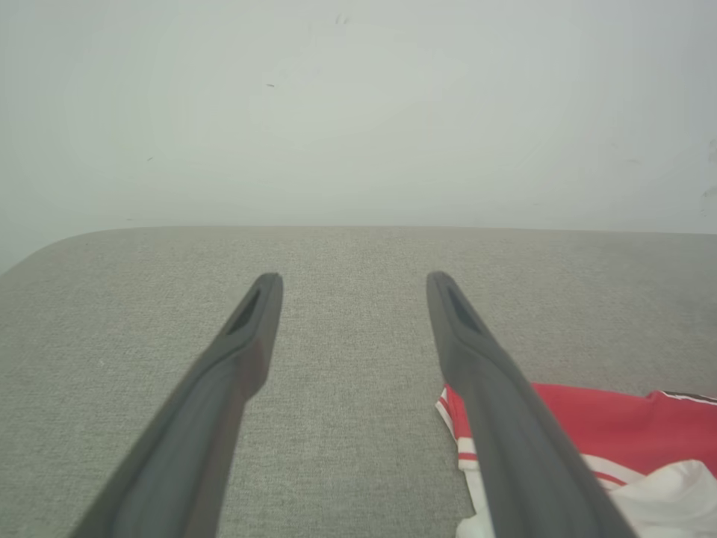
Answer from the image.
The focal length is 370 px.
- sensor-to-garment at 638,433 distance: 22 cm.
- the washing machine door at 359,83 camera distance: No washing machine door in this image.
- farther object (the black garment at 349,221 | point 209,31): Not in this picture.
